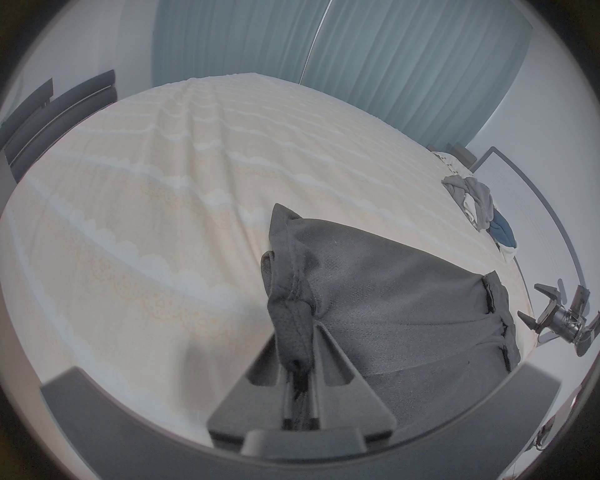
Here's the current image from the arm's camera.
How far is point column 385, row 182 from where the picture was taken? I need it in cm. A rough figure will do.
About 25 cm

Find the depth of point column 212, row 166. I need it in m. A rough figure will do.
About 0.14 m

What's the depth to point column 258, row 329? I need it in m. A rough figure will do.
About 0.08 m

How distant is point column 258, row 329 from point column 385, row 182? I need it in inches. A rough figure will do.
About 11 in

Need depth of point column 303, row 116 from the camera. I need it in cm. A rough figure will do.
About 32 cm

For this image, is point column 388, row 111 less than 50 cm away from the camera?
No

